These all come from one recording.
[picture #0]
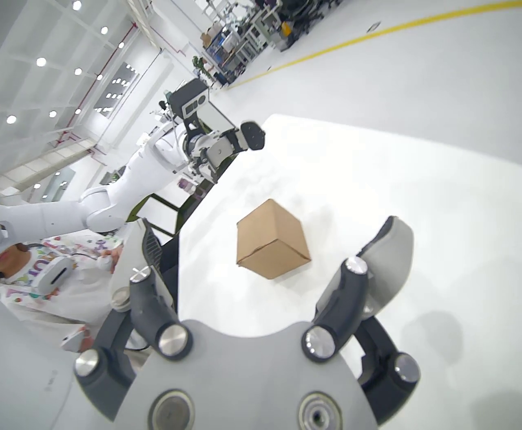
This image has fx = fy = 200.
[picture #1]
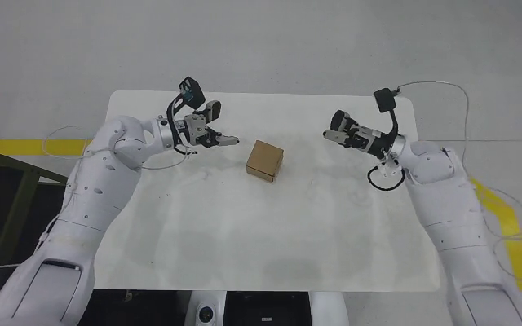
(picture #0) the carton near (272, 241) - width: 11.9 cm
